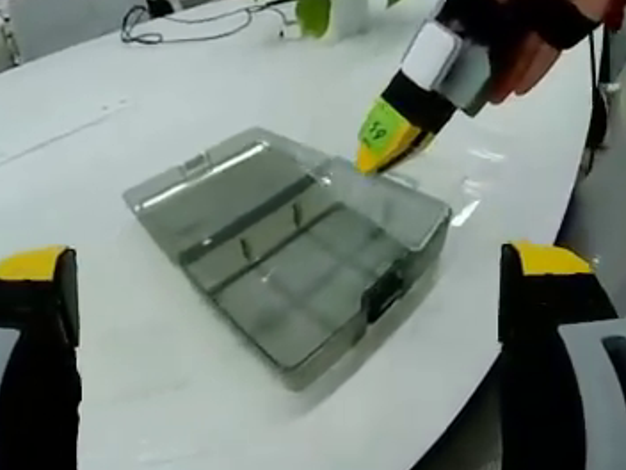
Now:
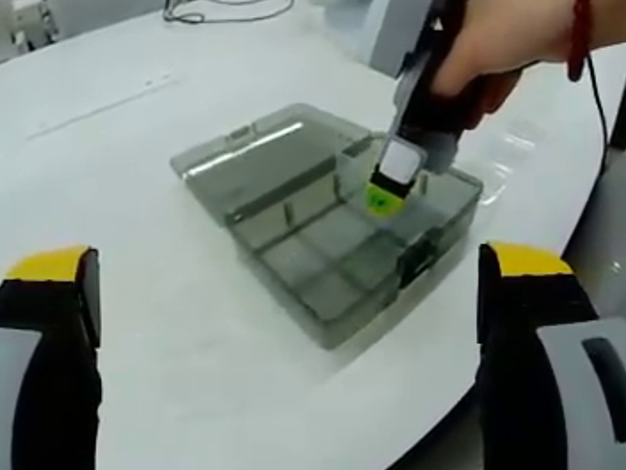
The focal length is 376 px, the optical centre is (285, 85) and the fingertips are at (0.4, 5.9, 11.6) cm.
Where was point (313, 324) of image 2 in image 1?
[275, 370]
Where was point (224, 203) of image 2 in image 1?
[179, 240]
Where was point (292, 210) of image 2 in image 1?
[249, 245]
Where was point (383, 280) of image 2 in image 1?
[351, 316]
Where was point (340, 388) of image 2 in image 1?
[306, 435]
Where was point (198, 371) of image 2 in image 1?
[161, 417]
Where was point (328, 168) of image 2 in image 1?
[287, 196]
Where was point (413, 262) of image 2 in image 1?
[379, 298]
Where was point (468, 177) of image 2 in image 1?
[434, 198]
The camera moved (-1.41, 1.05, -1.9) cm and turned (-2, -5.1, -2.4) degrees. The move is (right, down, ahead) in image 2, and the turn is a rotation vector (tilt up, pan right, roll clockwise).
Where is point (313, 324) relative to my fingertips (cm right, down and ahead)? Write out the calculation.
Same point in image 1: (275, 370)
Lens distortion: too large to triangulate
Depth ≈ 18.4 cm
Right of the camera ≈ 1.6 cm
Down from the camera ≈ 13.8 cm
Offset = (right, down, depth) - fingertips = (1.6, 13.8, 18.4) - (0.4, 5.9, 11.6) = (1.2, 7.9, 6.8) cm
Between the fingers? no
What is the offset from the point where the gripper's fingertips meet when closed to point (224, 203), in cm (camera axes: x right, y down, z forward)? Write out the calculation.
Same point in image 1: (179, 240)
Lens distortion: too large to triangulate
Depth ≈ 29.1 cm
Right of the camera ≈ -4.9 cm
Down from the camera ≈ 9.6 cm
Offset = (right, down, depth) - fingertips = (-4.9, 9.6, 29.1) - (0.4, 5.9, 11.6) = (-5.3, 3.7, 17.5) cm
Between the fingers? no
